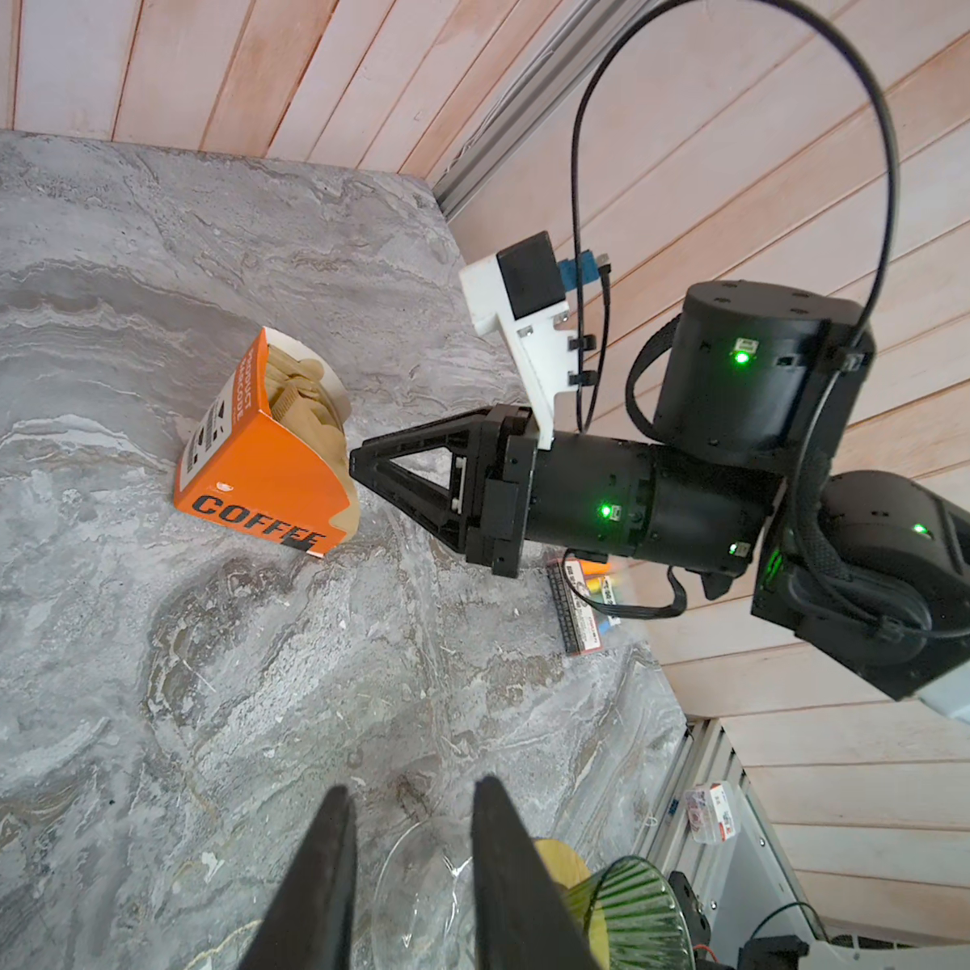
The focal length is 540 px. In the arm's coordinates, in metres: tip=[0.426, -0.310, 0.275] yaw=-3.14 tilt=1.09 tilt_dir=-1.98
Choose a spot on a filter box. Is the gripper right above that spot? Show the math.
Filter box: at (260, 472)
Going straight down, the gripper lands at: (97, 811)
Error right in the picture ≈ 0.032 m
Error up in the picture ≈ 0.160 m
Picture right, in the arm's axes = (cos(yaw), sin(yaw)) = (cos(-3.14), sin(-3.14)) = (-1.000, -0.002)
Picture up, in the arm's axes = (-sin(yaw), cos(yaw)) = (0.002, -1.000)
Move = error right × picture right + error up × picture up = 0.032 × (-1.000, -0.002) + 0.160 × (0.002, -1.000) = (-0.032, -0.160) m
Target = tip + move = (0.426, -0.310) + (-0.032, -0.160) = (0.394, -0.470) m
Length of the move = √((-0.032)² + (-0.160)²) = 0.163 m
Lined up (within 0.02 m)? 0.163 ≥ 0.02, so no
